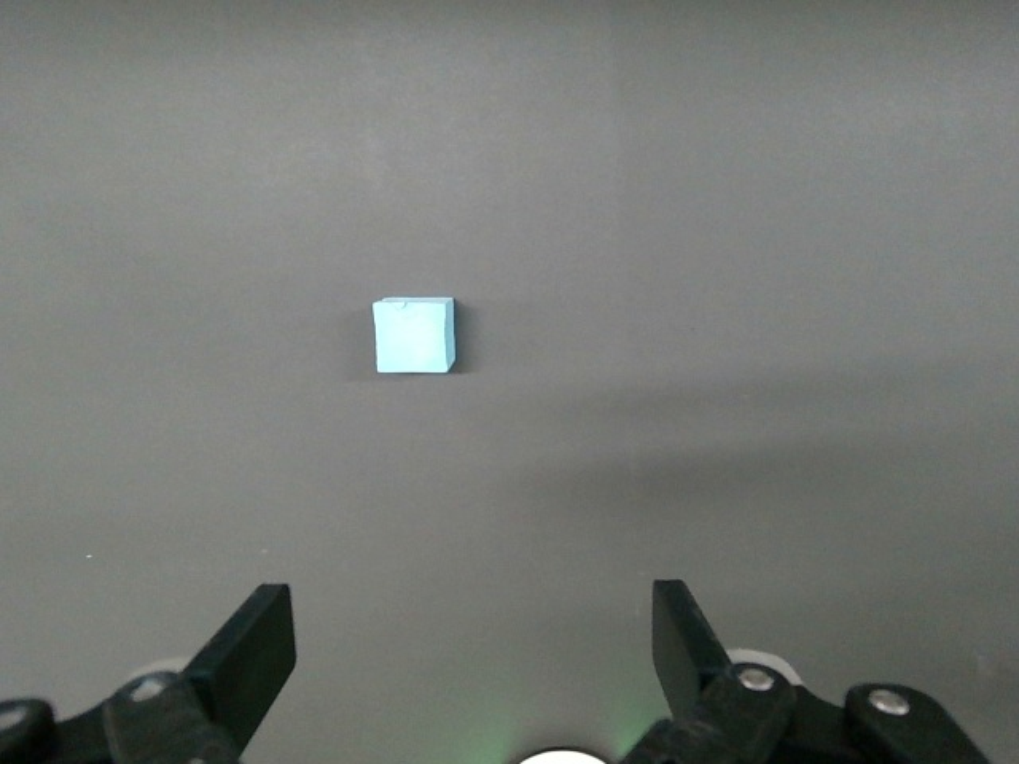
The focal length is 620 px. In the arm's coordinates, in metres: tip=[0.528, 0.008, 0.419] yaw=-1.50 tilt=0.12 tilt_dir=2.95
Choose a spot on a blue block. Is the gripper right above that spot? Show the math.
Blue block: at (416, 341)
Spot straight below the gripper: (517, 361)
Error right in the image: about -0.084 m
Error up in the image: about 0.028 m
Image right, in the arm's axes = (cos(yaw), sin(yaw)) = (cos(-1.50), sin(-1.50)) = (0.071, -0.997)
Image up, in the arm's axes = (-sin(yaw), cos(yaw)) = (0.997, 0.071)
Move = error right * image right + error up * image up = -0.084 * (0.071, -0.997) + 0.028 * (0.997, 0.071) = (0.022, 0.086) m
Goal = tip + move = (0.528, 0.008) + (0.022, 0.086) = (0.550, 0.094) m
Distance to move = sqrt(0.022^2 + 0.086^2) = 0.089 m
Lined up (within 0.02 m)? 0.089 >= 0.02, so no
